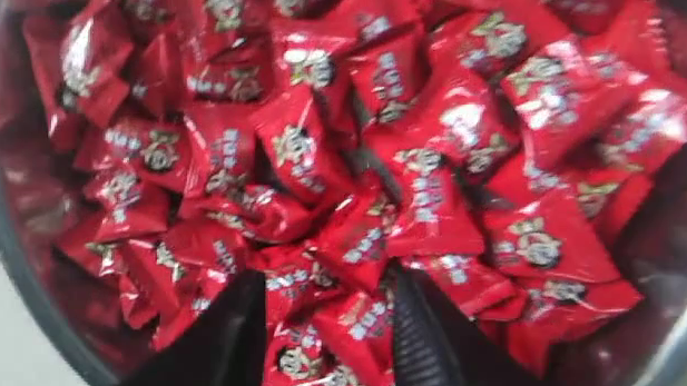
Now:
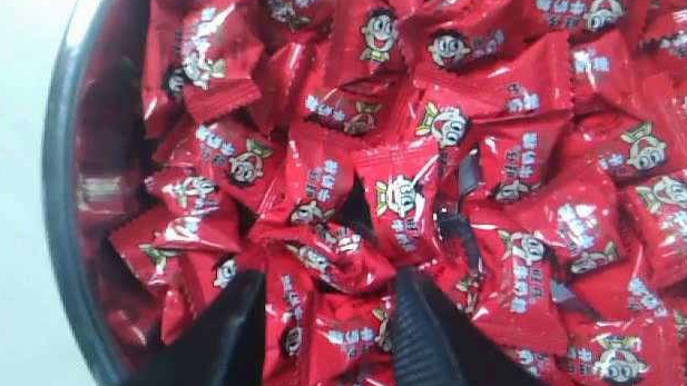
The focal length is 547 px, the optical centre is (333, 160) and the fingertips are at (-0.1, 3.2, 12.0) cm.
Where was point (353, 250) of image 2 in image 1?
[267, 204]
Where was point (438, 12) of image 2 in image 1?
out of view
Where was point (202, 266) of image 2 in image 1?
[141, 250]
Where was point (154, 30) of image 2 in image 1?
[35, 59]
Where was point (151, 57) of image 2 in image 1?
[40, 82]
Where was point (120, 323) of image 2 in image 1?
[87, 316]
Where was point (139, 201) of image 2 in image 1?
[83, 209]
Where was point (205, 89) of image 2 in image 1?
[88, 96]
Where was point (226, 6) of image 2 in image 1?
[87, 21]
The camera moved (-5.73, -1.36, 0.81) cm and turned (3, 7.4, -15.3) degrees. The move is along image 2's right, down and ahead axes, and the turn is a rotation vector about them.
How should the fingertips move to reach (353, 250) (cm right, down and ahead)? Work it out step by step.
In image 1: (267, 204)
Lens distortion: small
With the camera's turn undone = (267, 204) rotated by (-3, -7.4, 15.3) degrees = (181, 205)
Disparity in x = 181 − 353 = -172 px
Pixels from centre = 181 − 333 = -152 px
Depth = (focal length × move right − pixels from centre × move ahead) / disparity = (547 × (-5.73) − (-152) × 0.81) / (-172) = (-3134.31 − (-123.12)) / (-172) = -3011.19 / (-172) = 17.5 cm
Right of the camera = (x − centre x) × depth / focal length = (353 − 333) × 17.5 / 547 = 0.6 cm
Down from the camera = (y − centre y) × depth / focal length = (250 − 160) × 17.5 / 547 = 2.9 cm
From the fingertips = (right, down, depth) − fingertips = (0.6, 2.9, 17.5) − (-0.1, 3.2, 12.0) = (0.7, -0.3, 5.5) cm
Between the fingers? no
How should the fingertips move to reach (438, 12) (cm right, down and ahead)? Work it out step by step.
In image 1: out of view, so can't triangulate
Estimated depth ≈ 16.1 cm
Right of the camera = (x − centre x) × depth / focal length = (438 − 333) × 16.1 / 547 = 3.1 cm
Down from the camera = (y − centre y) × depth / focal length = (12 − 160) × 16.1 / 547 = -4.4 cm
From the fingertips = (right, down, depth) − fingertips = (3.1, -4.4, 16.1) − (-0.1, 3.2, 12.0) = (3.2, -7.6, 4.1) cm
Between the fingers? no
